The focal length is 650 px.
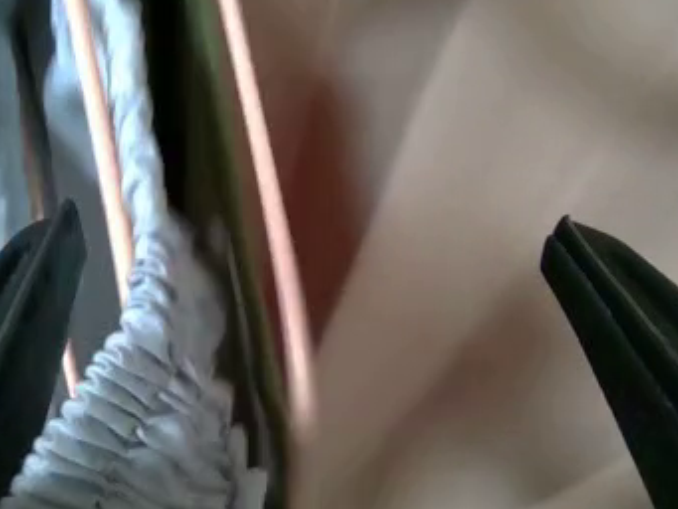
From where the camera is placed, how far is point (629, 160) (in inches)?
13.56

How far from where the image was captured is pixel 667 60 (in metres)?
0.308

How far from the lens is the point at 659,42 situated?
0.304 metres

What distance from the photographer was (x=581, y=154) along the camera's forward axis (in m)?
0.350

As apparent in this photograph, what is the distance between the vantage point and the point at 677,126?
0.327m
